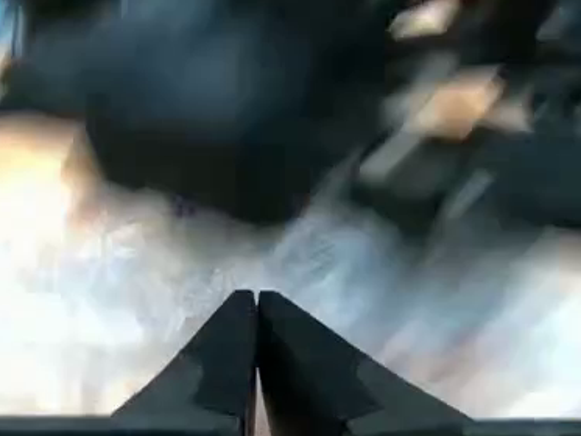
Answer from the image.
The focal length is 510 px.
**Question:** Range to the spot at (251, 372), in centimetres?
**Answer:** Approx. 7.1 cm

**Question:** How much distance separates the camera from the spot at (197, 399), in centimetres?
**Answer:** Approx. 6.0 cm

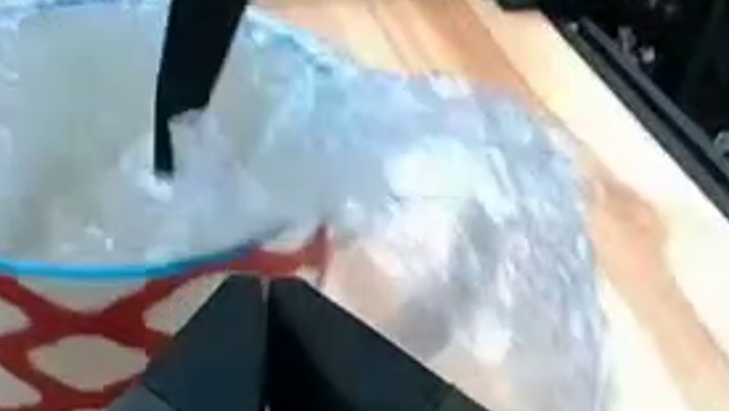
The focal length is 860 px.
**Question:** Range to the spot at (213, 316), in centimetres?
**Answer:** Approx. 9.0 cm

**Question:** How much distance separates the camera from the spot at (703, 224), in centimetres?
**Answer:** Approx. 31.1 cm

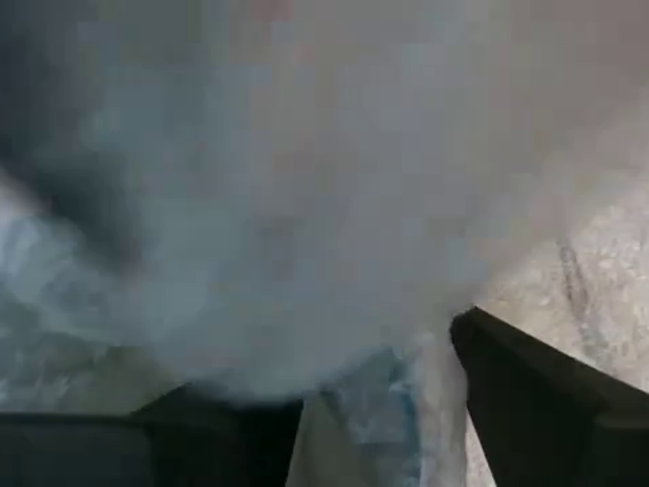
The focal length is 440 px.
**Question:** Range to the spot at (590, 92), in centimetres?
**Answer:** Approx. 16.8 cm

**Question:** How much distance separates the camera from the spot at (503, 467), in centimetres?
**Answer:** Approx. 8.0 cm

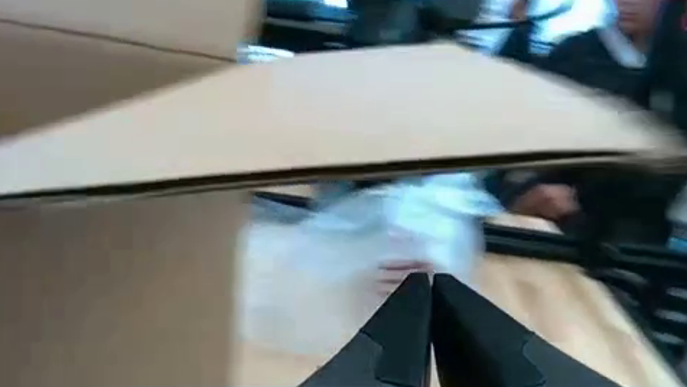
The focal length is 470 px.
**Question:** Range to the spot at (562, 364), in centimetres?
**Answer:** Approx. 6.0 cm

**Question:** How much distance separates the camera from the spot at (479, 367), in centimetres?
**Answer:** Approx. 6.5 cm

